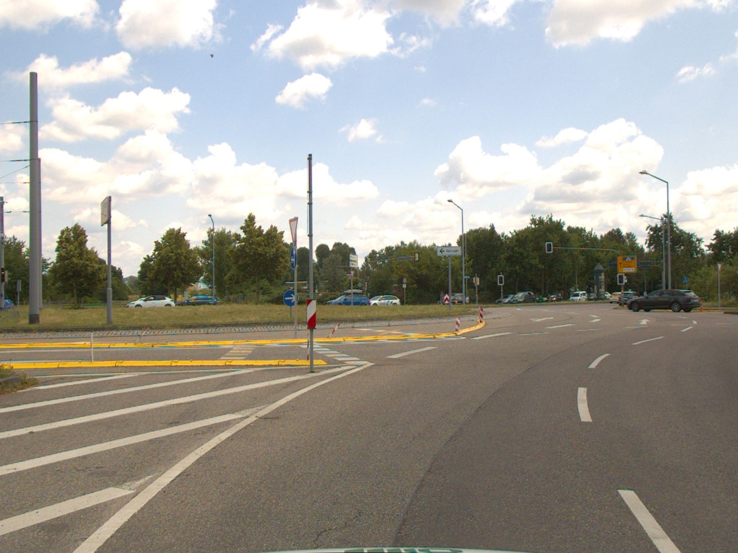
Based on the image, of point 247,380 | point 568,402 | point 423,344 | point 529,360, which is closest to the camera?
point 568,402

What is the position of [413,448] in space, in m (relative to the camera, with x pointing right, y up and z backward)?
(0.43, -1.60, -7.26)

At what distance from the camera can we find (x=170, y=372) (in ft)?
42.8

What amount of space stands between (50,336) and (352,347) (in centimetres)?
928

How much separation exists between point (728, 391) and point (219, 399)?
7559mm

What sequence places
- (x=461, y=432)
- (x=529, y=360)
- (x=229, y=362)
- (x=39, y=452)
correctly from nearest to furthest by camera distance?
(x=39, y=452) → (x=461, y=432) → (x=229, y=362) → (x=529, y=360)

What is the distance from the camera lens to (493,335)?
2233 centimetres

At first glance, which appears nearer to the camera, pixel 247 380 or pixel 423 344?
pixel 247 380

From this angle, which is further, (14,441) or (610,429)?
(610,429)

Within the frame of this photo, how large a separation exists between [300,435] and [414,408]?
6.88 feet

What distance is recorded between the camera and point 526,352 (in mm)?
17235

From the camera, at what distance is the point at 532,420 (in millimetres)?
8778

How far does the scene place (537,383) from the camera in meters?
12.0

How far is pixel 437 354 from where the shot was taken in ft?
54.8

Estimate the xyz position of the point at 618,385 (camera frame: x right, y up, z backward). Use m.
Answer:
(3.94, -1.65, -11.79)

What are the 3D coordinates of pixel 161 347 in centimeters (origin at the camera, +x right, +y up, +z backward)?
(-509, -166, -1818)

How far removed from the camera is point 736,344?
64.2 feet

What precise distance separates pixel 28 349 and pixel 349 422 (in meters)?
12.3

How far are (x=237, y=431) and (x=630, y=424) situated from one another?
14.7 ft

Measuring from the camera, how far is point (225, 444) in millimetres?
7387

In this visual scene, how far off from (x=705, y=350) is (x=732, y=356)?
1.42m

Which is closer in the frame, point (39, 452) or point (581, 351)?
point (39, 452)

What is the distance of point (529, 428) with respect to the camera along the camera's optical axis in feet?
27.2
